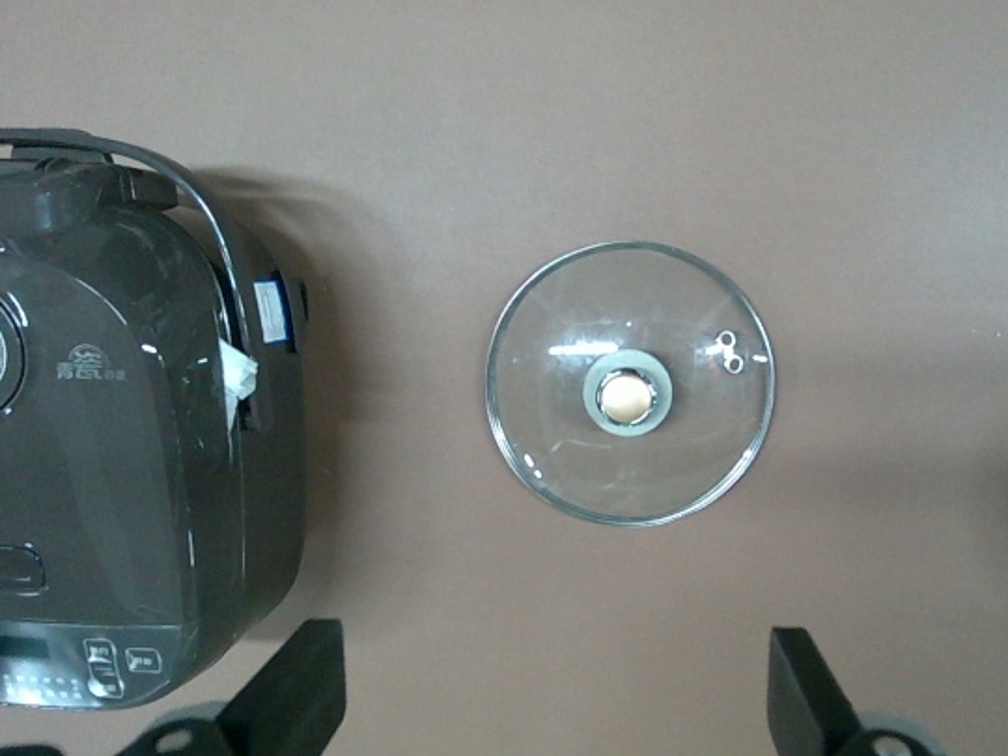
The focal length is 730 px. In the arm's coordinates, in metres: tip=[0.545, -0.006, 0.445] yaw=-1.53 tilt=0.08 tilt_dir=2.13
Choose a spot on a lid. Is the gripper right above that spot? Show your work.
Lid: at (628, 370)
Spot straight below the gripper: (624, 409)
Error right in the picture ≈ 0.003 m
Error up in the picture ≈ 0.028 m
Picture right, in the arm's axes = (cos(yaw), sin(yaw)) = (cos(-1.53), sin(-1.53)) = (0.041, -0.999)
Picture up, in the arm's axes = (-sin(yaw), cos(yaw)) = (0.999, 0.041)
Move = error right × picture right + error up × picture up = 0.003 × (0.041, -0.999) + 0.028 × (0.999, 0.041) = (0.028, -0.002) m
Target = tip + move = (0.545, -0.006) + (0.028, -0.002) = (0.573, -0.008) m
Distance to move = √(0.028² + (-0.002)²) = 0.028 m
Lined up (within 0.02 m)? 0.028 ≥ 0.02, so no
